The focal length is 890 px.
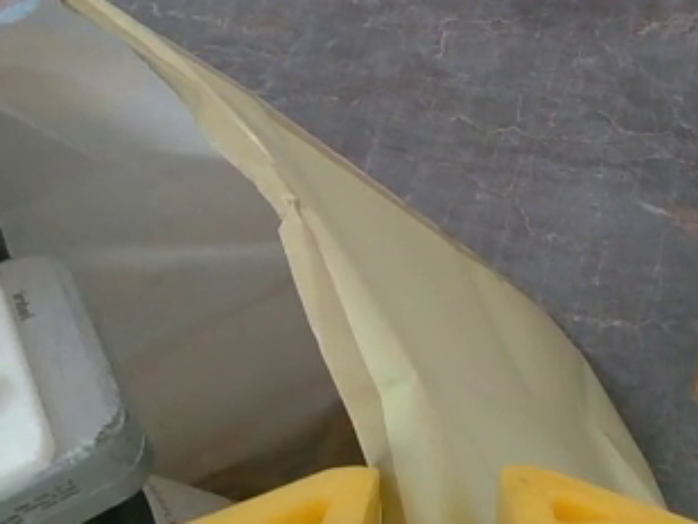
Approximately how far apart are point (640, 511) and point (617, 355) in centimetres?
27.1

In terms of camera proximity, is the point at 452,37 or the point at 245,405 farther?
the point at 452,37

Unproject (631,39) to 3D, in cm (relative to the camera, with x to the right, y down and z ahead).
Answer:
(12.5, -9.8, 37.3)

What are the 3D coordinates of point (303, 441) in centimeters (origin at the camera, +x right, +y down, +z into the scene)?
(-1.6, 6.6, 33.7)

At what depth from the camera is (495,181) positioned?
15.13 inches

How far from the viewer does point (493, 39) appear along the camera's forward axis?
40.7 cm

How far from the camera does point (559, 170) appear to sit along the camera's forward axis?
37.2 centimetres

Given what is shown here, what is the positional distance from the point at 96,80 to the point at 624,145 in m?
0.246

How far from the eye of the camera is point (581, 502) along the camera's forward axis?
0.268 ft

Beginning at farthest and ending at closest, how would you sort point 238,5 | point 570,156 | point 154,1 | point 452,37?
point 154,1
point 238,5
point 452,37
point 570,156

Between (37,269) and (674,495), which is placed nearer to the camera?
(37,269)

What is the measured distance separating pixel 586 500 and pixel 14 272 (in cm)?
11.0

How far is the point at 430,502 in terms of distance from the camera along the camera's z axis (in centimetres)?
9.5

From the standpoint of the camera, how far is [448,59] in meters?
0.415

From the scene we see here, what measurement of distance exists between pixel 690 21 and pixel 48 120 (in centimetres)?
28.3

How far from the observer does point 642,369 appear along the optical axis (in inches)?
13.08

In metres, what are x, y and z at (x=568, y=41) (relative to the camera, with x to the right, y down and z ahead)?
(0.100, -0.100, 0.387)

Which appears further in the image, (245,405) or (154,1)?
(154,1)

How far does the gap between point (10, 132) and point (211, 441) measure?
0.155 meters

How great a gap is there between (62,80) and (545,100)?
254 mm

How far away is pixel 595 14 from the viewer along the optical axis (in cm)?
38.5

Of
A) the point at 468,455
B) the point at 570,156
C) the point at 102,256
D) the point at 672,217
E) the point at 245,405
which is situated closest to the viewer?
the point at 468,455

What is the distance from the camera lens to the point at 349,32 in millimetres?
448
